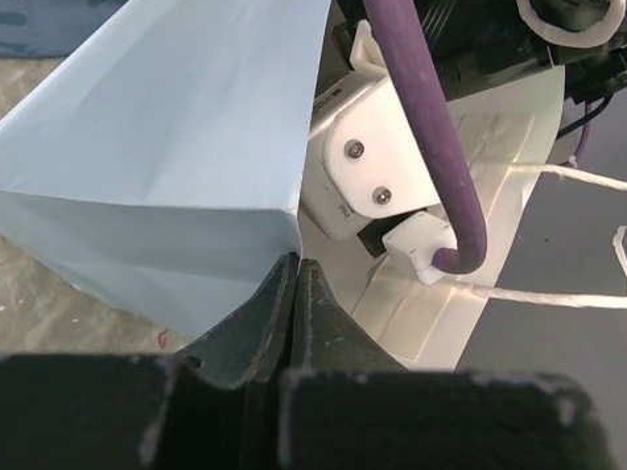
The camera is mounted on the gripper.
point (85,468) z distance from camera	0.031m
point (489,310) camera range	0.498m
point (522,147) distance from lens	0.253m
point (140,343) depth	0.367m
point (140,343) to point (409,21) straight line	0.334m
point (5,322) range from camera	0.336m
